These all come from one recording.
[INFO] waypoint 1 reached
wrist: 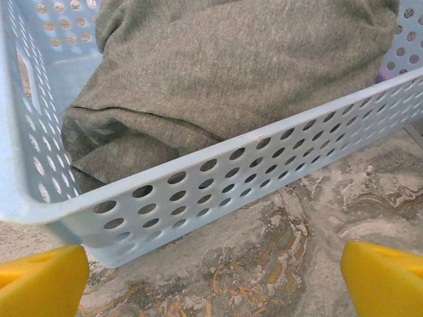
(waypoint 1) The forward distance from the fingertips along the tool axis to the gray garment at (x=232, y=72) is 0.062 m.
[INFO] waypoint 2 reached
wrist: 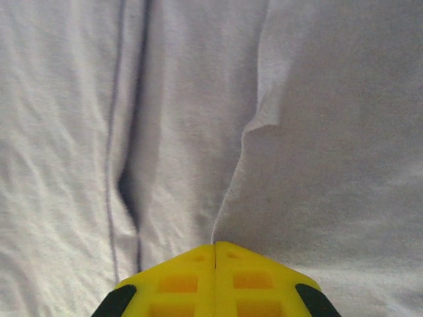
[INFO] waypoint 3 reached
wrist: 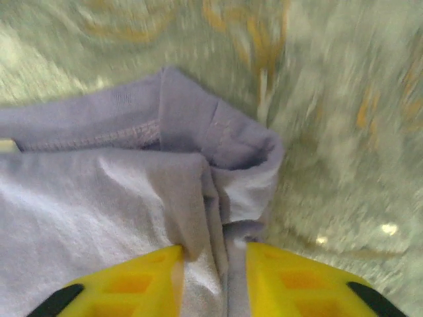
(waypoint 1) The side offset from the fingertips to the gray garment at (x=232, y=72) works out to 0.009 m to the right.
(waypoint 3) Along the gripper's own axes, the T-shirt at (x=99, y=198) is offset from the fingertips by 0.042 m to the left, 0.019 m up and 0.009 m forward.
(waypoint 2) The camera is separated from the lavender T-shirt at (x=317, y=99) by 0.085 m.
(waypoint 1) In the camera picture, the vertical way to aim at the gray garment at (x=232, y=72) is up.
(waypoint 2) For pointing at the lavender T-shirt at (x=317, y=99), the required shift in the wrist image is up.
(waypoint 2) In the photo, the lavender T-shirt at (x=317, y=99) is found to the right of the gripper.
